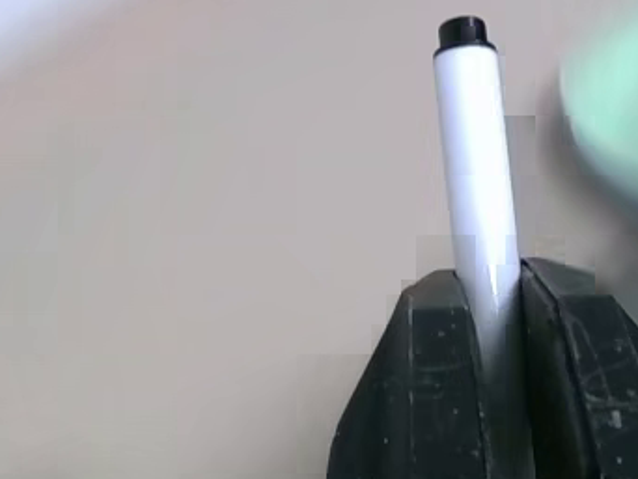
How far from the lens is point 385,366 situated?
7.5 centimetres

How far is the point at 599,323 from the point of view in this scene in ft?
0.239

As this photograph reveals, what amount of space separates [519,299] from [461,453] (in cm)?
3.4

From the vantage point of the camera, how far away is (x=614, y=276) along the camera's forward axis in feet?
0.906

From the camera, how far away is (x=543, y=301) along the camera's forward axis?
0.260 ft

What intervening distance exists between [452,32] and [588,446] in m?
0.062

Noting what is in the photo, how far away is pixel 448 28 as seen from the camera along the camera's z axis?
0.102m

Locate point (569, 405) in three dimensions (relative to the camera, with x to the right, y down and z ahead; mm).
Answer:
(23, 15, 65)

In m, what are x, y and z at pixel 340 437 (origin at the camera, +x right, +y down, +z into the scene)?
(0.002, 0.018, 0.069)

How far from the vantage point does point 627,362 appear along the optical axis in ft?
0.223

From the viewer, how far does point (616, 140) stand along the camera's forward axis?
0.314 metres

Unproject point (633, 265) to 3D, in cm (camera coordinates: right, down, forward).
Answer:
(12.3, 1.1, 27.7)

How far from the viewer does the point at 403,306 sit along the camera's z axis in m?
0.084

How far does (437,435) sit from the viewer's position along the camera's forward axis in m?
0.064

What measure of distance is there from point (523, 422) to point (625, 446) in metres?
0.026
